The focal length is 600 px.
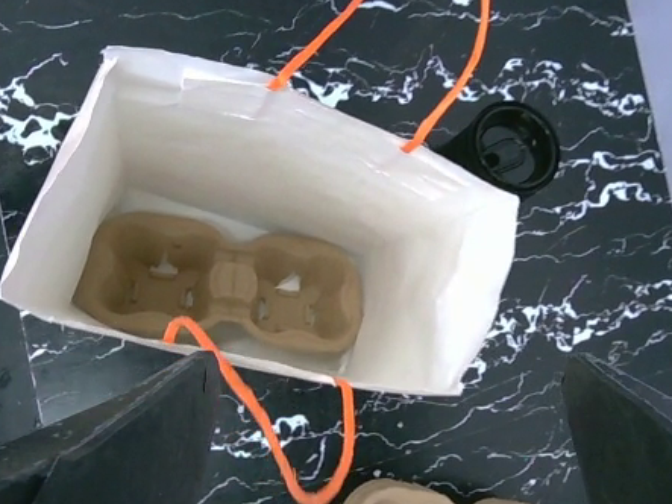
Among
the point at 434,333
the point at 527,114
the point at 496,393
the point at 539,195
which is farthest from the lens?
the point at 539,195

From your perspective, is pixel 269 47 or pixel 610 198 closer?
pixel 269 47

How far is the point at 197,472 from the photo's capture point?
132 millimetres

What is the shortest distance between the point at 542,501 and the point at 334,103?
0.455 meters

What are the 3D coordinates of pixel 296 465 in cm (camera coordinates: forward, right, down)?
(52.3, -3.4, 18.9)

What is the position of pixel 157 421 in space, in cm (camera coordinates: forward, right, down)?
(11.1, -3.3, 3.1)

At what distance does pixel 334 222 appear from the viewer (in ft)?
1.530

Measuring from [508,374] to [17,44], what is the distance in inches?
20.87

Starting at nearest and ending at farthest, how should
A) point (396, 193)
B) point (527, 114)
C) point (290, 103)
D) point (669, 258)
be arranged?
1. point (290, 103)
2. point (396, 193)
3. point (527, 114)
4. point (669, 258)

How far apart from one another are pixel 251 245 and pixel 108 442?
1.358ft

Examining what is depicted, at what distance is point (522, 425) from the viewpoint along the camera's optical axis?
59.3 centimetres

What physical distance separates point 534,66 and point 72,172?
547 millimetres

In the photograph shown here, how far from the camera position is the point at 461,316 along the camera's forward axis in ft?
1.022

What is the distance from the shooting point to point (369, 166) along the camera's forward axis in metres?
0.346

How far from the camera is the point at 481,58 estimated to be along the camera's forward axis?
640 millimetres

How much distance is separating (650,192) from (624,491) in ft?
2.234

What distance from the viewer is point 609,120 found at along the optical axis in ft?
2.240

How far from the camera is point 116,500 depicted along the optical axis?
9.5 cm

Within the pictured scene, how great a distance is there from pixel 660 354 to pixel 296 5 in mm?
554

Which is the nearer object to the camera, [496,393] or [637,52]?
[496,393]

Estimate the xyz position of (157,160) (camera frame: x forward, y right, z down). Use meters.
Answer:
(0.413, -0.118, -0.061)

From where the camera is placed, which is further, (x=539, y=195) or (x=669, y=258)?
(x=669, y=258)

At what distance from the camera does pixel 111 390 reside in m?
0.491
